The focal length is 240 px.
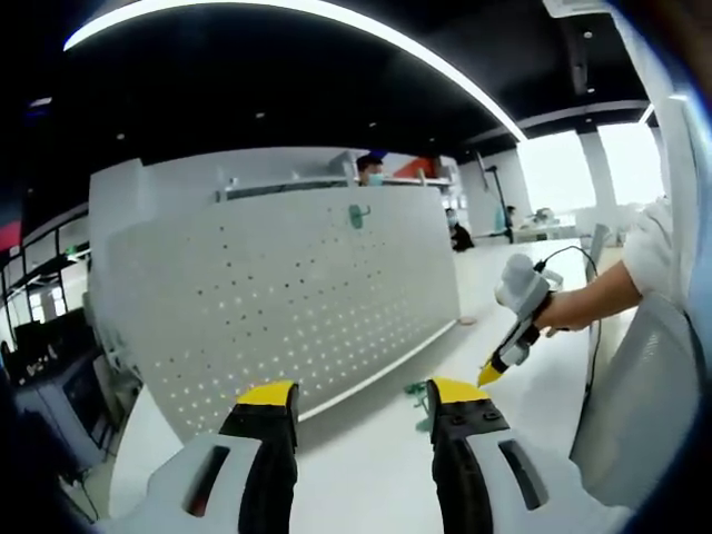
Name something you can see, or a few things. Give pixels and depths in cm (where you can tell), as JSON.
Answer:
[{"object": "white table", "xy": [367, 467], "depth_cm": 22.6}, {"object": "person", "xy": [371, 169]}, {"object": "white perforated board", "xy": [300, 300], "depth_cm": 36.1}]

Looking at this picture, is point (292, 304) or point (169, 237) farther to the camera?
point (292, 304)

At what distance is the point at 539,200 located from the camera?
12.517 feet

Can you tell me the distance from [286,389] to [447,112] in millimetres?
4322

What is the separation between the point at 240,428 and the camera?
63 millimetres

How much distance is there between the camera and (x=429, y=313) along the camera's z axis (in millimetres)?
545

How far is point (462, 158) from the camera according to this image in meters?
4.643

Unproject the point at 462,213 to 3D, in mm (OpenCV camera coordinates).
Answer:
(2136, -1231, 4503)

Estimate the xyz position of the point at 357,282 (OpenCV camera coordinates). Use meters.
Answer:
(-0.004, 0.018, 0.423)

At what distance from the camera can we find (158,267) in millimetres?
234

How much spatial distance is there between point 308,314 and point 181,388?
0.791 feet

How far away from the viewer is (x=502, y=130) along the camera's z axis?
3742mm

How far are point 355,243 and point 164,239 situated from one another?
31.7cm

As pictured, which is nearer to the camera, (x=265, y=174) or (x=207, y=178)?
(x=207, y=178)

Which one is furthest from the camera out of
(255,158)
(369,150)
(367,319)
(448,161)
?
(448,161)

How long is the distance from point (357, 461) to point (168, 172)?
313.5cm

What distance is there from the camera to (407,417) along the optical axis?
311mm

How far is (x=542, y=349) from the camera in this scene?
349 mm
